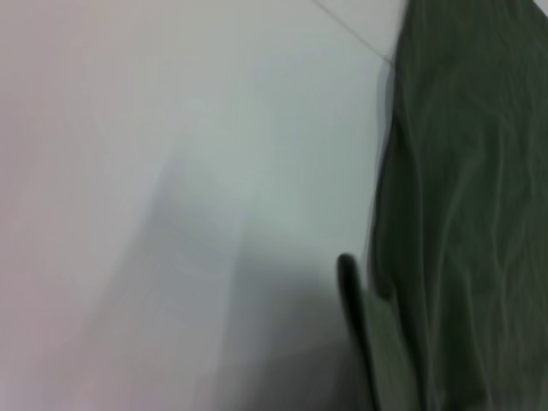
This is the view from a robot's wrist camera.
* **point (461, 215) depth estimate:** 0.36 m
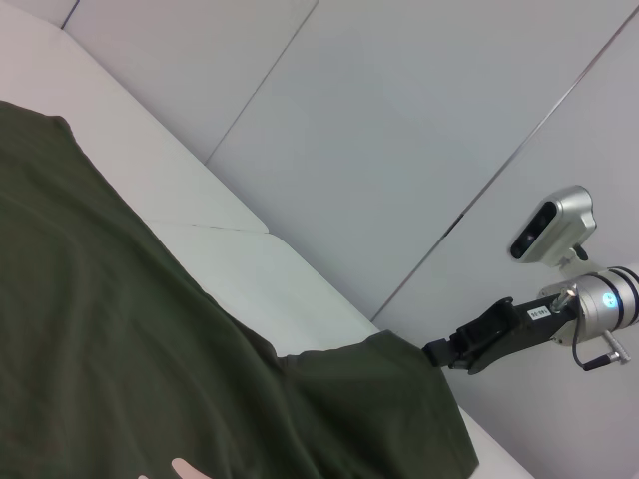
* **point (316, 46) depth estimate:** 0.94 m
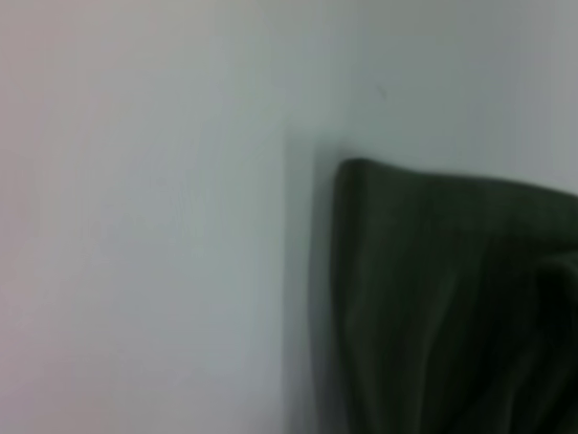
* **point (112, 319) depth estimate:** 0.16 m
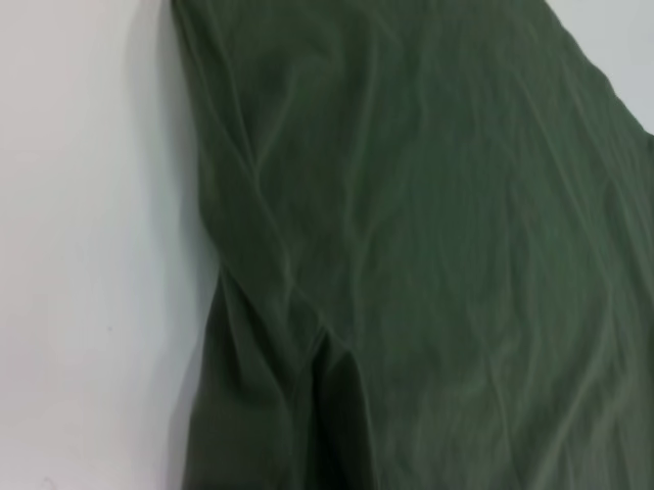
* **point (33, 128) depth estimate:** 0.20 m
